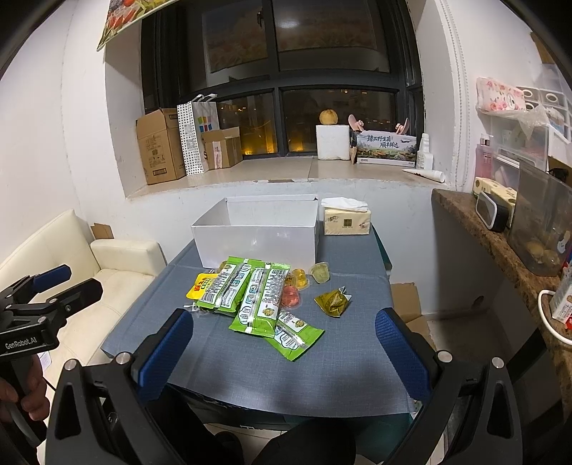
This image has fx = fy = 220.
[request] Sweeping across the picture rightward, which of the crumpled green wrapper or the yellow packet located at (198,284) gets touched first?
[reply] the yellow packet
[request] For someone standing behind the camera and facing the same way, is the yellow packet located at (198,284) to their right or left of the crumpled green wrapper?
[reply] left
